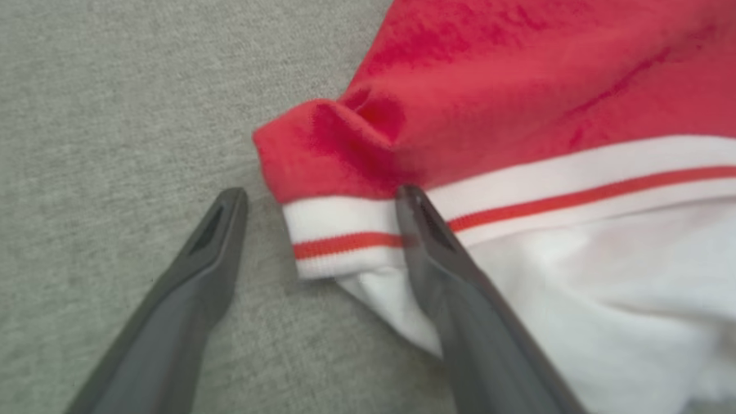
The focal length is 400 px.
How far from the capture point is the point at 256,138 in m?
0.10

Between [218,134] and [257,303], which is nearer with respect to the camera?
[257,303]

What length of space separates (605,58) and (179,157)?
0.12 m

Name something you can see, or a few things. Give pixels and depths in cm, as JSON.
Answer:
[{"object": "striped cuff", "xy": [343, 236], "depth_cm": 9.7}]

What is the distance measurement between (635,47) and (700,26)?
25 mm

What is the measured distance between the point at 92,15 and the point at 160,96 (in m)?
0.05

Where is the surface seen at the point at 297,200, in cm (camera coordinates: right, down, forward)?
(-1.7, -0.2, 9.8)

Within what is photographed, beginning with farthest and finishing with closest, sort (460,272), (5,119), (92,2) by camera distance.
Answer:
1. (92,2)
2. (5,119)
3. (460,272)

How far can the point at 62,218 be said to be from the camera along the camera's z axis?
9.5cm

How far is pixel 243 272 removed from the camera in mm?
98

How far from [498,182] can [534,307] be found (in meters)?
0.04

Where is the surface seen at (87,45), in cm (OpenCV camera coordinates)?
(-9.6, -5.6, 12.9)

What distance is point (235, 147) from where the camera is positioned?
116mm

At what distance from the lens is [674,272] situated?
8.8 centimetres

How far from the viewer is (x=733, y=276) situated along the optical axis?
0.282 ft

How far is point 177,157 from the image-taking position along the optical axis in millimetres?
110

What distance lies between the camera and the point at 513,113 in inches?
4.24

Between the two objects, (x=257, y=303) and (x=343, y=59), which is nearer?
(x=257, y=303)
